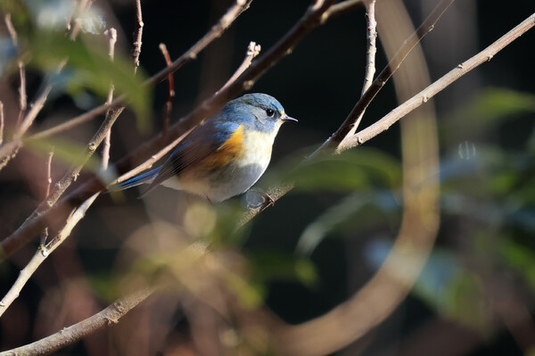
<question>what depth is the blurred leaf @ (93, 70) at
(Unit: centimeters)</question>
<answer>It's about 47.0 cm away.</answer>
<question>Does the gap between the lens and the green leaf @ (342, 171) exceed 20 cm?</question>
<answer>yes</answer>
<question>Depth to the surface at (206, 274), please. (Unit: centimeters)</question>
<answer>About 53.4 cm.</answer>
<question>Please tell me the depth of the surface at (321, 11) as seen from the camera. (Unit: centimeters)</question>
<answer>Estimated at 52.8 cm.</answer>
<question>Please give distance of the green leaf @ (342, 171) from the blurred leaf @ (93, 70). (Unit: centimeters)</question>
<answer>Roughly 13.7 cm in a straight line.</answer>
<question>Is the gap between the camera and the surface at (415, 213) smaller than 100 cm?</question>
<answer>yes</answer>
<question>Looking at this photo, what's the depth of the surface at (457, 210) in centimeters?</question>
<answer>52.6 cm from the camera.</answer>
